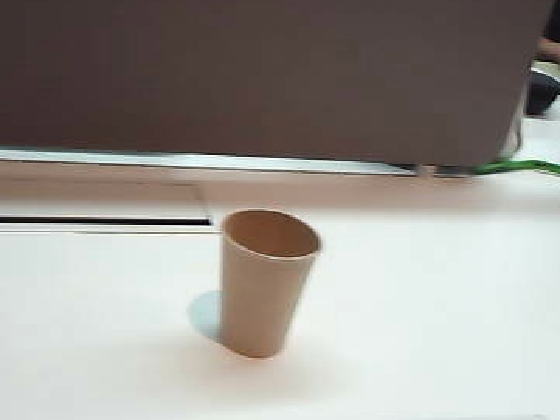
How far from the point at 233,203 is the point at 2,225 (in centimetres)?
23.0

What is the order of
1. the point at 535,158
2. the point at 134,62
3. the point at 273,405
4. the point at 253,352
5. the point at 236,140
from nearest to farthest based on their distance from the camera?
the point at 273,405 → the point at 253,352 → the point at 134,62 → the point at 236,140 → the point at 535,158

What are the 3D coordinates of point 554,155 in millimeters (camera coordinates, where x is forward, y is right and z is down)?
(1088, 422, -84)

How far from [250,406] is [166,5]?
1.369 ft

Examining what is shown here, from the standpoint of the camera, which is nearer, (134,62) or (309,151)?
(134,62)

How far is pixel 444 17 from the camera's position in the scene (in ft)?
2.619

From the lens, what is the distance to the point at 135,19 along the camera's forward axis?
0.699 m

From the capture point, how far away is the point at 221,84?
0.759m

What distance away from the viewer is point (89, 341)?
0.503 m

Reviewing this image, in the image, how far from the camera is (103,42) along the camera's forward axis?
2.300ft

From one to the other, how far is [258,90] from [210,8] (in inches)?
4.18

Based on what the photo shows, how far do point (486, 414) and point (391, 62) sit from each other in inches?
17.11

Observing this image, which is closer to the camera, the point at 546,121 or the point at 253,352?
the point at 253,352

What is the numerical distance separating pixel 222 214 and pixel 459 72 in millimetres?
346

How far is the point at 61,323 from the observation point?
515mm

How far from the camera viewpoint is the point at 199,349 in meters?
0.517

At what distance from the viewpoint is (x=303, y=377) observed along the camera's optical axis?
50.9cm

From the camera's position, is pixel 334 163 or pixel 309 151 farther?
pixel 334 163

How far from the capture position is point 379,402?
0.501 metres

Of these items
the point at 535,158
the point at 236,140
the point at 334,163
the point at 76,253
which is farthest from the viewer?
the point at 535,158

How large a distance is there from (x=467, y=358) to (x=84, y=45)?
46.4 cm

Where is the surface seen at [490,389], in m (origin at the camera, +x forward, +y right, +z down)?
(0.537, 0.159, 0.136)

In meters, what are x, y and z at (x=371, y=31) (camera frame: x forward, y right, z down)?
(0.780, 0.102, -0.198)
